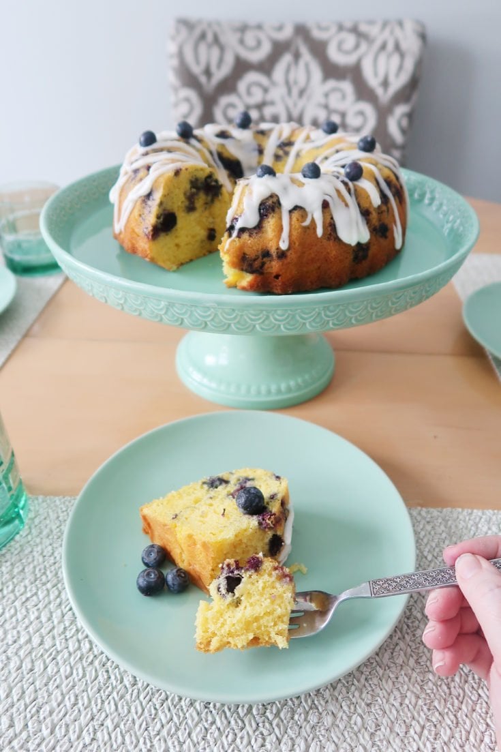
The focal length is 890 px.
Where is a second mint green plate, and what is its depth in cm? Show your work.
Position in the image: (321, 540)
Opposite edges: (65, 576), (412, 534)
Size in pixels = √((412 − 65)² + (576 − 534)²) = 350 px
Actual size ≈ 21.1 cm
Depth = focal length × actual size / size in pixels = 890 × 21.1 / 350 = 53.7 cm
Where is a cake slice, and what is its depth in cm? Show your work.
Position in the image: (221, 522)
Opposite edges: (150, 537), (289, 506)
Size in pixels = √((289 − 150)² + (537 − 506)²) = 142 px
Actual size ≈ 8.4 cm
Depth = focal length × actual size / size in pixels = 890 × 8.4 / 142 = 52.6 cm
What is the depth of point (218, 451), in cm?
61.0
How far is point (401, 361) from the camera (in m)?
0.744
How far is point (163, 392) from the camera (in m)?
0.704
